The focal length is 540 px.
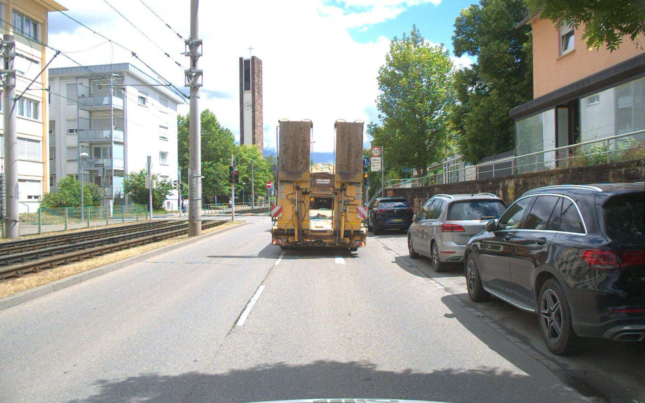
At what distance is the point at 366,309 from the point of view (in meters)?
7.68

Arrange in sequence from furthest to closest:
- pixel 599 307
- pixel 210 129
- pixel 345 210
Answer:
1. pixel 210 129
2. pixel 345 210
3. pixel 599 307

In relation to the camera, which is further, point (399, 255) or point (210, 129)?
point (210, 129)

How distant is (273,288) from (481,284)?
3.57 meters

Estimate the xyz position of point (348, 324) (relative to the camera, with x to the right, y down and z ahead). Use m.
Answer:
(0.25, 1.48, 6.70)

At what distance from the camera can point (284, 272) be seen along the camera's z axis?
37.3 feet

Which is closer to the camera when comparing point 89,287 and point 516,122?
point 89,287

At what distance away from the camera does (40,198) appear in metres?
37.8

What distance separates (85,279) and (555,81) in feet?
55.6

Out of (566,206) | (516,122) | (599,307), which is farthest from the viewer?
(516,122)

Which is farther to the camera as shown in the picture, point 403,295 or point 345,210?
point 345,210

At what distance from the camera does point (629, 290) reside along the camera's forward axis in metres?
4.68

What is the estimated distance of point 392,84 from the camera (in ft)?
111

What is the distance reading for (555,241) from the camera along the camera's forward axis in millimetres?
5604

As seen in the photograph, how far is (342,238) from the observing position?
1423cm

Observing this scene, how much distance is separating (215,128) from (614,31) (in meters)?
71.7

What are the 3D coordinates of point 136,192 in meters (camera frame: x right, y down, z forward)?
(-18.46, -0.49, 52.45)

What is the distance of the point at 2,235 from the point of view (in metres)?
21.3

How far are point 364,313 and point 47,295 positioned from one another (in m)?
4.88

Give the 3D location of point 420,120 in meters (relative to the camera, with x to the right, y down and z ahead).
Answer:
(5.69, -4.55, 33.34)

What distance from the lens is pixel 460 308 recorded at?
7.72 meters

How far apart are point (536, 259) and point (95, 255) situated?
1311cm

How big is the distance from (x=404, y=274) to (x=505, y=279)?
4205mm
